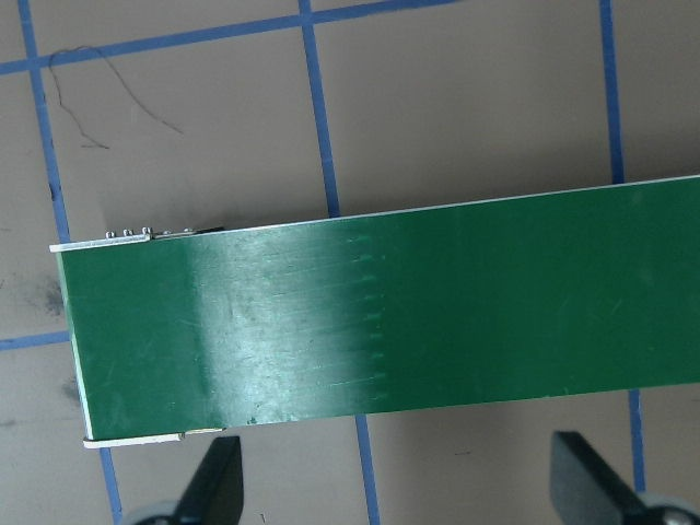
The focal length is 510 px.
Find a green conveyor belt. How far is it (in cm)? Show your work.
Location: (558, 294)
Endpoints: (378, 216), (400, 409)
Size in the image = √((400 - 378)² + (409 - 216)²) = 194 px
Physical size ≈ 15.0 cm
Distance from the camera = focal length · physical size / size in the image = 510 · 15.0 / 194 = 39.4 cm
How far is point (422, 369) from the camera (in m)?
0.387
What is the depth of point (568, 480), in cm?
13.3
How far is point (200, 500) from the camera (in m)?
0.111
